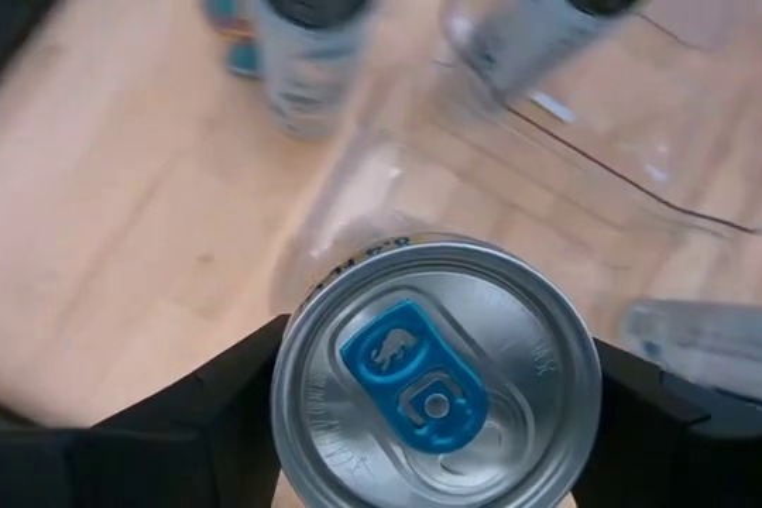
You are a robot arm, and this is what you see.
Q: Fingertips to the blue-tabbed can at 435,374: how far?
A: 3.1 cm.
